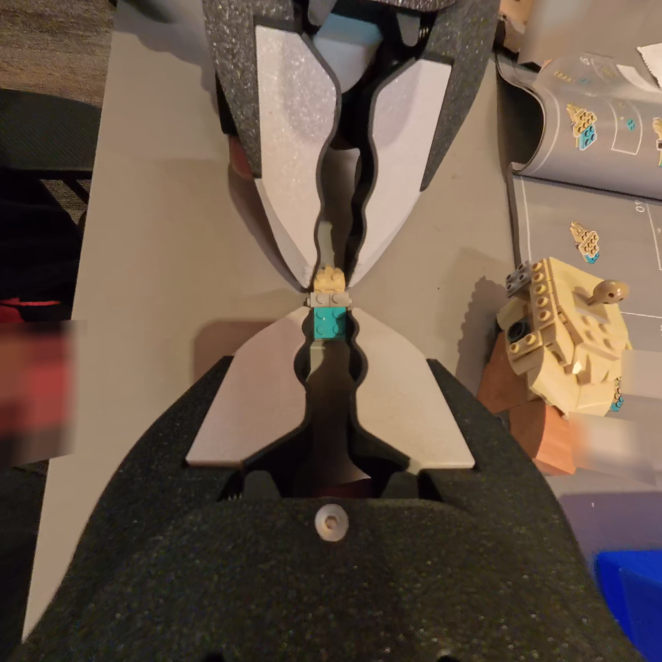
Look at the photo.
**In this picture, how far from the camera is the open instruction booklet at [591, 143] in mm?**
172 millimetres

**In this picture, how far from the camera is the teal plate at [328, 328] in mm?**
139 millimetres

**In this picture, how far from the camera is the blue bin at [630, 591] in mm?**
112 millimetres

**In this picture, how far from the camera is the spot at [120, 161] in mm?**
163 millimetres

